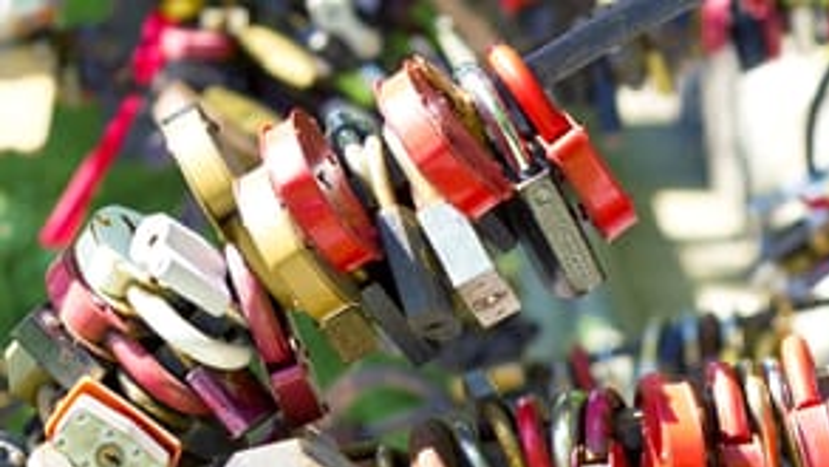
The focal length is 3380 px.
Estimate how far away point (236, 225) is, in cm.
108.2
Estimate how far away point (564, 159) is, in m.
1.070
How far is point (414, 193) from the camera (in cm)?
106.8
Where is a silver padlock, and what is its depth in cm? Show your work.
Location: (530, 188)
Opposite edges: (448, 32), (584, 292)
Apparent size = sqrt((584 - 448)^2 + (292 - 32)^2) = 293 px
Actual size: about 9.4 cm
Depth = focal length * actual size / apparent size = 3380 * 9.4 / 293 = 108.4 cm
